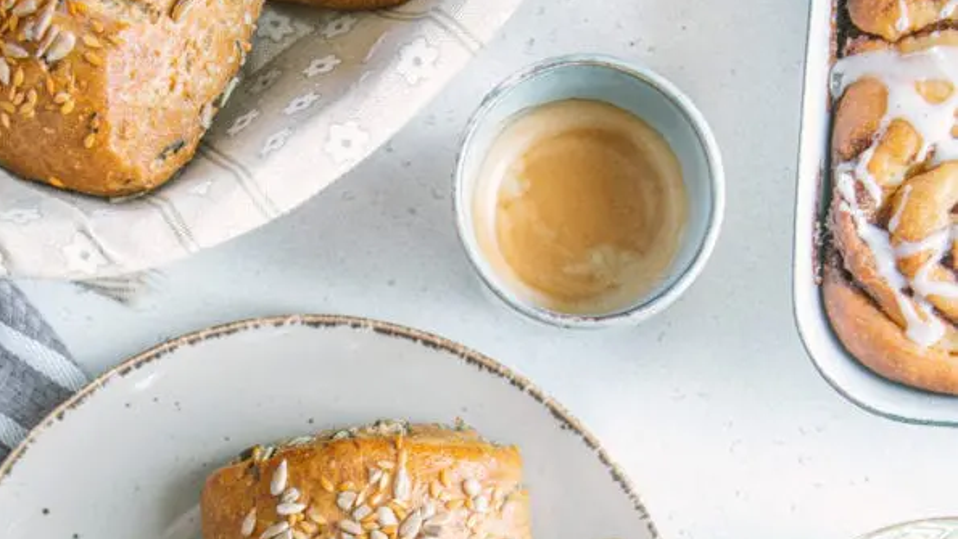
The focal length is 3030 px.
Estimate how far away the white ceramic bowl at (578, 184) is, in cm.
81.7
